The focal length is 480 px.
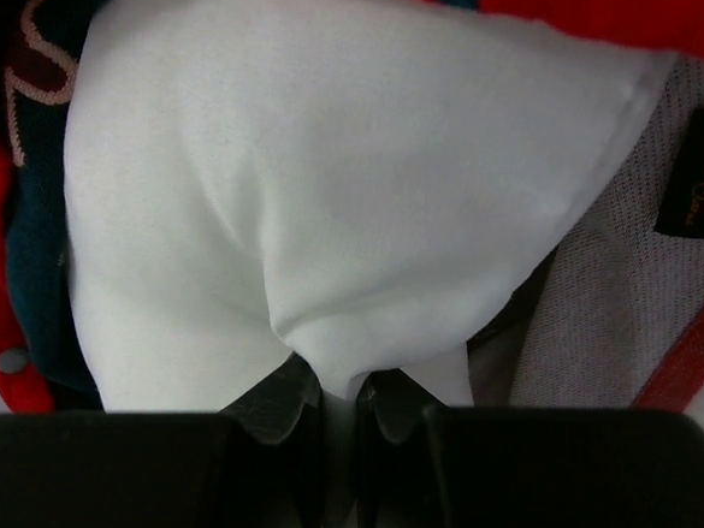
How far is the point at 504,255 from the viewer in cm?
10.9

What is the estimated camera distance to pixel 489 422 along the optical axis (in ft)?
0.11

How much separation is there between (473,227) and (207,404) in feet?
0.33

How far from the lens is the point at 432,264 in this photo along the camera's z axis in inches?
4.27

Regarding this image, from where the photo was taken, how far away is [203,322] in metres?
0.15

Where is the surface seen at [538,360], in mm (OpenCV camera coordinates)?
(61, 32, 156)

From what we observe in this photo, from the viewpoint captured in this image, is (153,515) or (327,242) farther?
(327,242)

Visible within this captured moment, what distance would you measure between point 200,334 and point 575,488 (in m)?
0.14

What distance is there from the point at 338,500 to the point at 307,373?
26 millimetres

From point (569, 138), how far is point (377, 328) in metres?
0.06

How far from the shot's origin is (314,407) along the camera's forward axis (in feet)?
0.30

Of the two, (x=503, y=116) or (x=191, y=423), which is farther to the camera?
(x=503, y=116)

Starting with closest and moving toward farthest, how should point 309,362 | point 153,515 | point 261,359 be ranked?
1. point 153,515
2. point 309,362
3. point 261,359

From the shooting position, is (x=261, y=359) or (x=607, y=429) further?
(x=261, y=359)

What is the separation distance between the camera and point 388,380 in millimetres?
96

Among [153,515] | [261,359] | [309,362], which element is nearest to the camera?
[153,515]

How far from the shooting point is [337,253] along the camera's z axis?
0.362ft

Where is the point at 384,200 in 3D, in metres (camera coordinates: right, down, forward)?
(0.007, -0.015, 0.110)

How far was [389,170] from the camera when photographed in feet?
0.36

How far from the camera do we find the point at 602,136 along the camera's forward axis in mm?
107

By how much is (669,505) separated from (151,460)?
0.03 metres

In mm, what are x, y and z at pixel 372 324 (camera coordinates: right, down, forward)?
(4, 13, 105)

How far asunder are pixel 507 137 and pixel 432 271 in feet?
0.11
